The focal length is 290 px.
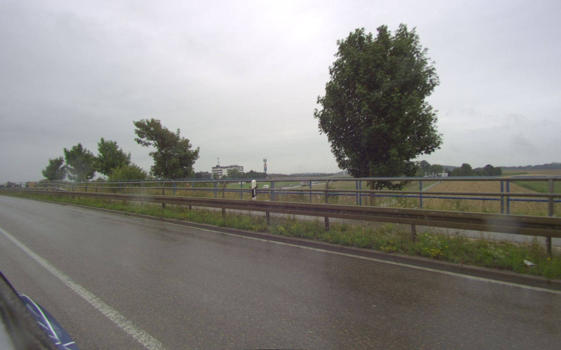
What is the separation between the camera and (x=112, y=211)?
518 inches

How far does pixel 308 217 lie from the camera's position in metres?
8.13

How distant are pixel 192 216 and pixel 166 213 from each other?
1.63 meters

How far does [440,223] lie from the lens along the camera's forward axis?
5153 millimetres

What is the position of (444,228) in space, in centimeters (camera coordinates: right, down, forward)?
(326, 102, 563)

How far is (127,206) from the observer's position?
1292 cm

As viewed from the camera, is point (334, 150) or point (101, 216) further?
point (334, 150)

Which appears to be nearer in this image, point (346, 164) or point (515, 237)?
point (515, 237)

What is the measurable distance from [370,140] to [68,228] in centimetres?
1066

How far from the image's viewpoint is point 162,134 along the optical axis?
22.5 m

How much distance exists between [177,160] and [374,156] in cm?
1609

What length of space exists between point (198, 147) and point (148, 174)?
7.45m

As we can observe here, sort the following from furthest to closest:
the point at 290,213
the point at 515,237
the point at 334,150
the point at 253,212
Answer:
the point at 334,150 → the point at 253,212 → the point at 290,213 → the point at 515,237

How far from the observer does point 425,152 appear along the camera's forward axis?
12.6 metres

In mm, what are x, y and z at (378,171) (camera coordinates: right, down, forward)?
(4301, -97, 12231)

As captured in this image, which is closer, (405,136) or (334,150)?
(405,136)

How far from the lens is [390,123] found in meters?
11.2

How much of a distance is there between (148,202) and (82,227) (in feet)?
10.4

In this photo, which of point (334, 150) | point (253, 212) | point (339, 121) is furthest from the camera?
point (334, 150)

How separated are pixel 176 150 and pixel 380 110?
17546 mm

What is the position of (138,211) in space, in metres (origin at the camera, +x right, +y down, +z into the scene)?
(-5.74, 1.54, 12.16)

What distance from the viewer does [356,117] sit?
37.6 feet

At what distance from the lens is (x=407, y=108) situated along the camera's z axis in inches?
414
